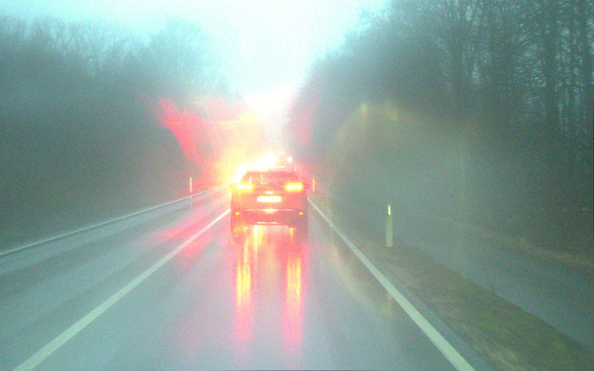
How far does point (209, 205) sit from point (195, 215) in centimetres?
39

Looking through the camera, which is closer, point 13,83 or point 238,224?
point 238,224

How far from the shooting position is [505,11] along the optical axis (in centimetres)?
3732

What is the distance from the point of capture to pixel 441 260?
1874 cm

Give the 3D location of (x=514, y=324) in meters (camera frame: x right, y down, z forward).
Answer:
(2.16, 1.40, 10.42)

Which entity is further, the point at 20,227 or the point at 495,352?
the point at 20,227

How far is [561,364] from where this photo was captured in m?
8.54

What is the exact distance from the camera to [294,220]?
22.7 meters

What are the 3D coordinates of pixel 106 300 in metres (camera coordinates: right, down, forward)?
(-2.04, 1.28, 11.48)

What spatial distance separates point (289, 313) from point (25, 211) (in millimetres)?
5894

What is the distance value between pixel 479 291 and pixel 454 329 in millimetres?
3176

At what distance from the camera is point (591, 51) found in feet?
125

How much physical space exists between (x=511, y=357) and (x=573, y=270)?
10.0 meters

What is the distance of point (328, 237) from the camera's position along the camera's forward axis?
2275 cm

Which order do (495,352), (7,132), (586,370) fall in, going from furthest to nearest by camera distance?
1. (7,132)
2. (495,352)
3. (586,370)

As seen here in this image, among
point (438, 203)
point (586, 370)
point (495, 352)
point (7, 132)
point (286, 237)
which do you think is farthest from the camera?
point (7, 132)

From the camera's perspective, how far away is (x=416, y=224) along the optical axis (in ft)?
69.1

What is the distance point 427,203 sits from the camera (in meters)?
21.1

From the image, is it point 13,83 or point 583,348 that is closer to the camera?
point 583,348

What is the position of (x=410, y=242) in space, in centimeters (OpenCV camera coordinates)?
(229, 121, 2110)

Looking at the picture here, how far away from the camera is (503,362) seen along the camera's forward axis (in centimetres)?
864

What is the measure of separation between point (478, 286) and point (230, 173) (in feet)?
29.6

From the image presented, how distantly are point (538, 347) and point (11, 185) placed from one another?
1423 cm
